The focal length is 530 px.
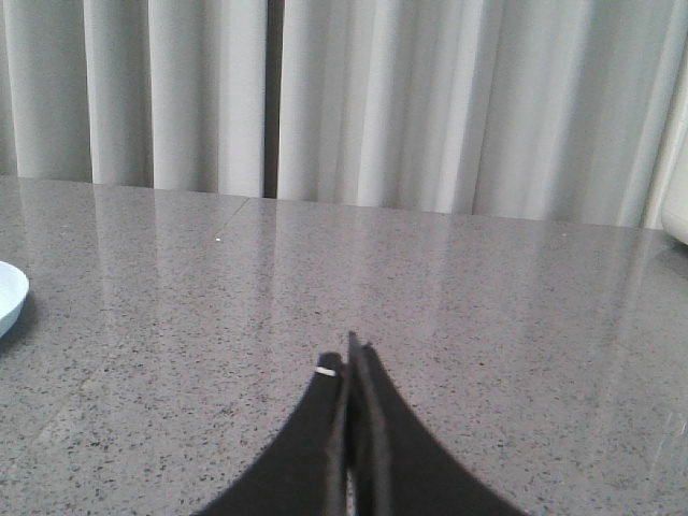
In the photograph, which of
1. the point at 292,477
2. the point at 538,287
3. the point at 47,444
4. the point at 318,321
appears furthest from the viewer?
the point at 538,287

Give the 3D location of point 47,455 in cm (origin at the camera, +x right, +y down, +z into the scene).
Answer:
(-13.6, 9.7, 24.7)

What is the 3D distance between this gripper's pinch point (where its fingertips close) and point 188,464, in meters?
0.166

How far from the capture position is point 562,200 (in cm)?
75.5

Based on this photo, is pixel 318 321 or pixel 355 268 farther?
pixel 355 268

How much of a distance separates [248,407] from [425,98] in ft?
1.771

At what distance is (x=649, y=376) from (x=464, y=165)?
1.383ft

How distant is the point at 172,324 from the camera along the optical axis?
0.376 m

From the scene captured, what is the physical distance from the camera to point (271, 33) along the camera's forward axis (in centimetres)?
71.1

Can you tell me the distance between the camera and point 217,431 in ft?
0.890

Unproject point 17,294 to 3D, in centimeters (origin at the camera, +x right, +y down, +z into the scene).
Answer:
(-22.2, 3.3, 36.7)

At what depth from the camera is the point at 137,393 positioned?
29.6 cm

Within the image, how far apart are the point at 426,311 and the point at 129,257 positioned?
276 millimetres

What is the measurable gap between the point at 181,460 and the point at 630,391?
0.888 ft

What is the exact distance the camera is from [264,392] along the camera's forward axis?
1.002 feet

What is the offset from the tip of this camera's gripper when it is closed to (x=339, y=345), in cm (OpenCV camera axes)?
(-0.4, 3.7, 24.7)

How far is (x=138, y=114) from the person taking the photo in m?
0.760

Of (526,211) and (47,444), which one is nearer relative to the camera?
(47,444)

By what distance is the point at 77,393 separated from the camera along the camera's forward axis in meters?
0.293

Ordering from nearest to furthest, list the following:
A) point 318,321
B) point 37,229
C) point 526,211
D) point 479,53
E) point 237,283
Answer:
point 318,321 → point 237,283 → point 37,229 → point 479,53 → point 526,211

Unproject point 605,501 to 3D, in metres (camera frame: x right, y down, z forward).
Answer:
(0.122, 0.118, 0.246)

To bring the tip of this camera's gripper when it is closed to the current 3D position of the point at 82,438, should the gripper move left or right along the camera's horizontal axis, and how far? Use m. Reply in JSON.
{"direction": "left", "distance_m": 0.129}

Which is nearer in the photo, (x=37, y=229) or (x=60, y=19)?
(x=37, y=229)

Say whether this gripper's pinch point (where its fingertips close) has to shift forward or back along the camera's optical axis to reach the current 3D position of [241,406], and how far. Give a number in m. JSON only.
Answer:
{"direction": "forward", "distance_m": 0.175}

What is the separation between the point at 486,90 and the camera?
0.705m

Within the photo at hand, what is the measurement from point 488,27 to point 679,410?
0.515m

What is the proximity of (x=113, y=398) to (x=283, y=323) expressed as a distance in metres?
0.130
